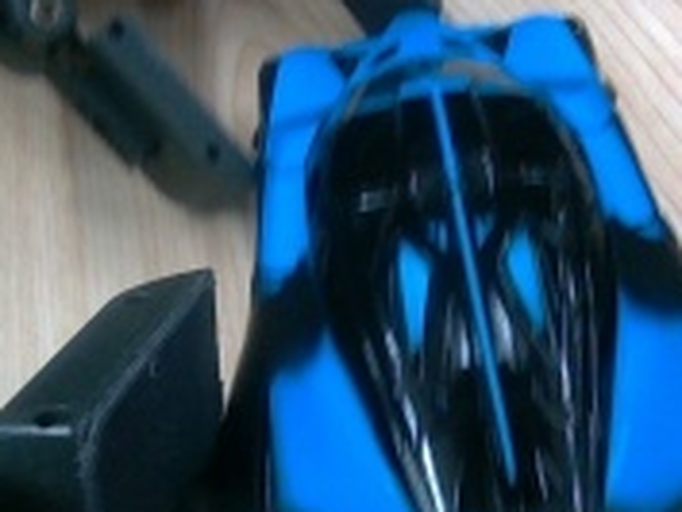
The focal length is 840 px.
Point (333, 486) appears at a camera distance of 8.0cm.
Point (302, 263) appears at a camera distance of 12.3cm.
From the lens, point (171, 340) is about 8.4cm away.
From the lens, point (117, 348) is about 8.0cm away.
